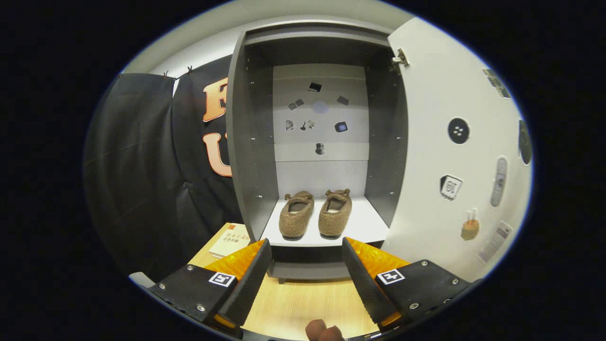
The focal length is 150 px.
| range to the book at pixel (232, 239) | 52.1 centimetres |
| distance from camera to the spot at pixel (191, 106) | 62.3 centimetres |
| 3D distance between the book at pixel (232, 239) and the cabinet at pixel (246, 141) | 47.3 centimetres |
